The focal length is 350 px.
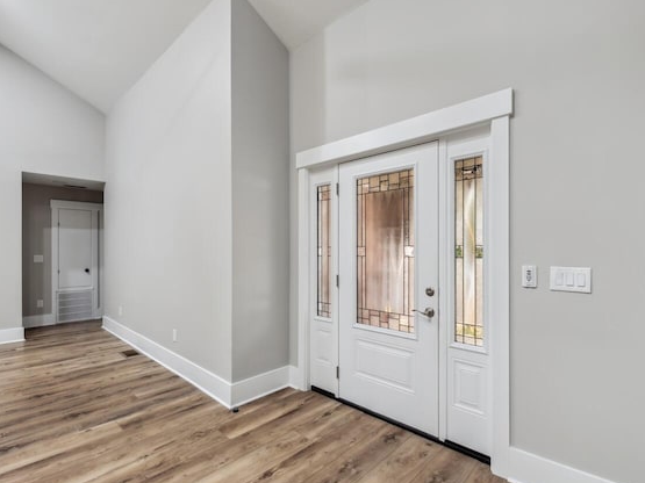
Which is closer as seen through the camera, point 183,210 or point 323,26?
point 323,26

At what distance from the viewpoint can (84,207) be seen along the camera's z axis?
6.54m

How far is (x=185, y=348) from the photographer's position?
363 cm

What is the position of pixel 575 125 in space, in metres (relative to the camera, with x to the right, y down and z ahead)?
(1.31, -0.60, 1.76)

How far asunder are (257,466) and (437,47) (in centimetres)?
295

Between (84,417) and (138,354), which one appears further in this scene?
(138,354)

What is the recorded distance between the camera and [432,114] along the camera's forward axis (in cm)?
230

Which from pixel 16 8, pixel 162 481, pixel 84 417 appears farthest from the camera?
pixel 16 8

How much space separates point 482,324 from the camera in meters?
2.17

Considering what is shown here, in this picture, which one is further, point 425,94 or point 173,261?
point 173,261

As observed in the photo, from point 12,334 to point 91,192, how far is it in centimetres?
277

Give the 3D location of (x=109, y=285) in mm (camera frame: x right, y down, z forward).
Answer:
(-3445, 709, 5707)

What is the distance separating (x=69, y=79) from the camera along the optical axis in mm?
5257

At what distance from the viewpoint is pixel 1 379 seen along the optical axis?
12.0ft

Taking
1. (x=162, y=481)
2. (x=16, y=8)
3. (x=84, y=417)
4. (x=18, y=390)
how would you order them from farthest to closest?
(x=16, y=8) → (x=18, y=390) → (x=84, y=417) → (x=162, y=481)

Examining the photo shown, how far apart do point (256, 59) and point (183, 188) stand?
1.51 m

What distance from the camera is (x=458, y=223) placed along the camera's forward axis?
229cm

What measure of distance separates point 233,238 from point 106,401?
6.03ft

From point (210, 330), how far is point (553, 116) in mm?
3062

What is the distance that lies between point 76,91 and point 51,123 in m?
0.63

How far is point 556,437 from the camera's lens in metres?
1.81

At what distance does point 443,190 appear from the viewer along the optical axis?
2.35 m

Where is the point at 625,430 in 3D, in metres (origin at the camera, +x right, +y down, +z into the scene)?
(1.46, 0.91, 1.62)
